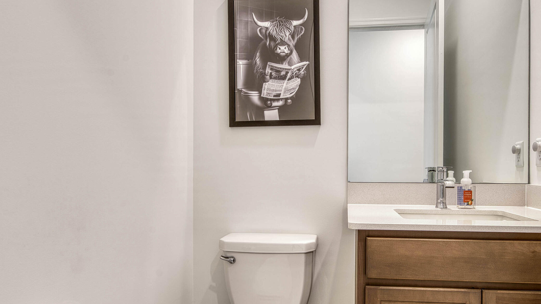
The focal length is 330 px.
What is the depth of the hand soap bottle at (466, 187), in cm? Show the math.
Edges: (465, 170), (465, 208)
Actual span ≈ 16.4 cm
Span in pixels = 208 - 170 = 38 px
Depth = focal length · actual span / span in pixels = 330 · 16.4 / 38 = 142.4 cm
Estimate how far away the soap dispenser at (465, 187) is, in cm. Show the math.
Edges: (465, 170), (465, 208)
Actual span ≈ 16.4 cm
Span in pixels = 208 - 170 = 38 px
Depth = focal length · actual span / span in pixels = 330 · 16.4 / 38 = 142.4 cm
